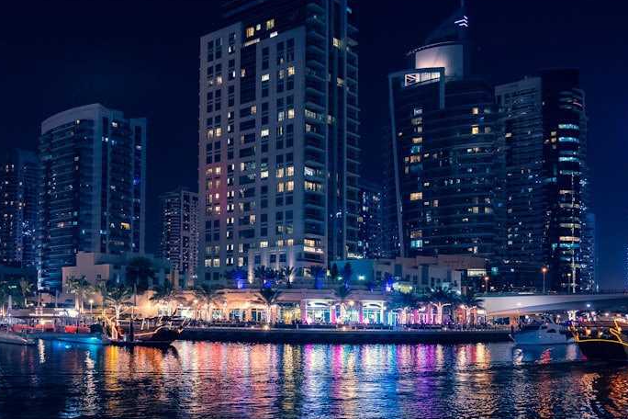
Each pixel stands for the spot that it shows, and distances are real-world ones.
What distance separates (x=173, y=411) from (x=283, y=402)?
9.45 meters

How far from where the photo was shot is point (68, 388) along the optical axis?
3087 inches

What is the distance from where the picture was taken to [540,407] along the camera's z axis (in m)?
66.6

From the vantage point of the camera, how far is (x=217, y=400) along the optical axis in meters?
69.9

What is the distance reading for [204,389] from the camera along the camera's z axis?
3035 inches

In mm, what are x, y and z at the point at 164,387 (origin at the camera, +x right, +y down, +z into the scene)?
(-13795, 16424, 78748)

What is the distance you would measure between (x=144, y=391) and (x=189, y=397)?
597cm

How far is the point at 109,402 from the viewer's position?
68.6 meters

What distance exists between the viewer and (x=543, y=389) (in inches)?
3086

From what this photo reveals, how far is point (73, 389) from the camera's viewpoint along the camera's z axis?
77726mm

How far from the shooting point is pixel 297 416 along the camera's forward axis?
202ft

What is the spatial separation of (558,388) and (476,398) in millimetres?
11860

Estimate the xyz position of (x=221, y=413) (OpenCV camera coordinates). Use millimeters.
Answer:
(-6800, 15053, 62828)

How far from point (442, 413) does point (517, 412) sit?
5.86m

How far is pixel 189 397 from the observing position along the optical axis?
71.4 m

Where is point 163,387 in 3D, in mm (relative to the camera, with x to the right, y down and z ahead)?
(-13891, 16437, 78811)
